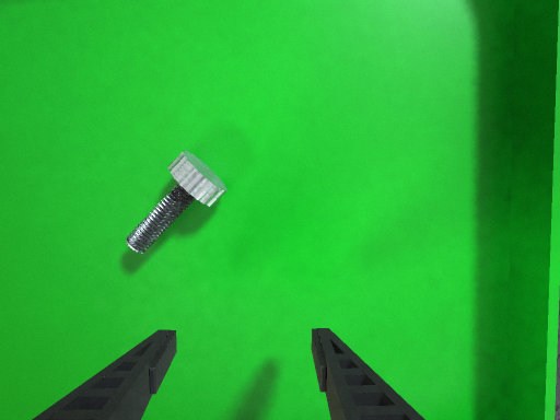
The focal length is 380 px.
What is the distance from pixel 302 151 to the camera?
165mm

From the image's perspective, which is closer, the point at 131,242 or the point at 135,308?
the point at 131,242

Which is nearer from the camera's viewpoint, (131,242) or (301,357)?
(131,242)

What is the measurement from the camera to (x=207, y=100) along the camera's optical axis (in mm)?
163

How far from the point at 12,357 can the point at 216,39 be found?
0.17 m

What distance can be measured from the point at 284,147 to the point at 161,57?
0.211 ft

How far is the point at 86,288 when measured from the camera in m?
0.18

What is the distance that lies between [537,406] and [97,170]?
0.21 meters

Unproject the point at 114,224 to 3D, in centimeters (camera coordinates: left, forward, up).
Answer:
(7.4, 17.1, -0.7)

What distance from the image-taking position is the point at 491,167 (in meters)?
0.16

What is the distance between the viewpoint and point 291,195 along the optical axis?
168 mm

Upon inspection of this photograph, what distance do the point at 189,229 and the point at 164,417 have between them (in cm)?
9.4

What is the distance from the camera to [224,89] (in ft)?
0.53

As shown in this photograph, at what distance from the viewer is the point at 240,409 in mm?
183

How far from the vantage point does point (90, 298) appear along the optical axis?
176 mm

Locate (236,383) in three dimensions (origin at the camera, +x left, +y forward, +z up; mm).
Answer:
(20, 181, -82)
